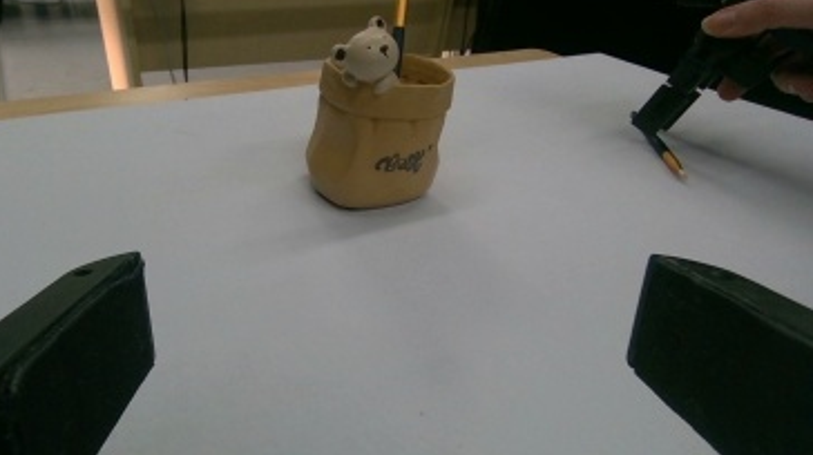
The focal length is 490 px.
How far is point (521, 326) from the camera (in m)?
0.230
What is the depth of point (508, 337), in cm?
22.4
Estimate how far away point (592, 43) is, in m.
1.271
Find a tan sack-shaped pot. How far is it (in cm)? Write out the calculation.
Position in the image: (376, 130)
Opposite edges: (315, 118), (435, 142)
Size in the image = √((435 - 315)² + (142 - 118)²) = 122 px
True size ≈ 7.3 cm
Depth = focal length × true size / size in the image = 490 × 7.3 / 122 = 29.3 cm
